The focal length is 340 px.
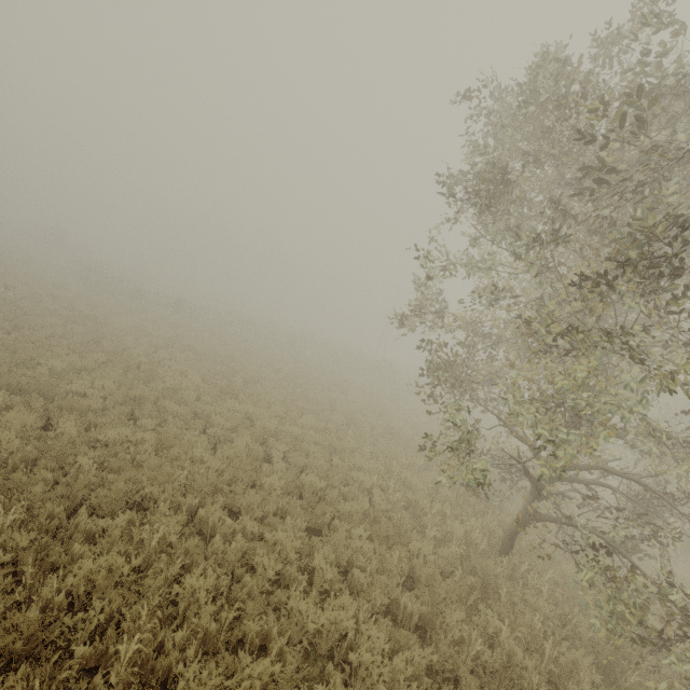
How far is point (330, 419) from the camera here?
1474 centimetres

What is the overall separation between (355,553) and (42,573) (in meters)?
4.72

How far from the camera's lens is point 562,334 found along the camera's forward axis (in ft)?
16.4

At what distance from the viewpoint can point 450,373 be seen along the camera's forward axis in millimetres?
8703

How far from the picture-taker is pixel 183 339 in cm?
1986

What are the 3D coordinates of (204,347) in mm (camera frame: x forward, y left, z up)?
(19047, 7768, -149)

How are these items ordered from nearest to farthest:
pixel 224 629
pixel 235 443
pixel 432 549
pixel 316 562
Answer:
pixel 224 629
pixel 316 562
pixel 432 549
pixel 235 443

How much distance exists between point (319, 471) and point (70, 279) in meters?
29.2

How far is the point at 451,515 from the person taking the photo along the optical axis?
9227mm

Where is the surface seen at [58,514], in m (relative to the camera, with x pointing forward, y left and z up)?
(5.29, 4.39, -2.61)

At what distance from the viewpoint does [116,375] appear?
35.7 ft

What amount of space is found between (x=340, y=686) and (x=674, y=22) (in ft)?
31.8

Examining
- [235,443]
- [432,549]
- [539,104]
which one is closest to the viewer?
[539,104]

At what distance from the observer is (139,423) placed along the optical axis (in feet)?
28.7

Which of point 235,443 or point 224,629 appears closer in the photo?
point 224,629

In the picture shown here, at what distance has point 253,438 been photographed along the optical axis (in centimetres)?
1015

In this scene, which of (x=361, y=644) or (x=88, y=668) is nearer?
(x=88, y=668)

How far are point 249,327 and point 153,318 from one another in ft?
29.9

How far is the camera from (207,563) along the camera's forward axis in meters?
5.41

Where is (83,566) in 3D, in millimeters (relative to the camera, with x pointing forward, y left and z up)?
(4367, 3310, -2805)

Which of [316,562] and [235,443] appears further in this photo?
[235,443]
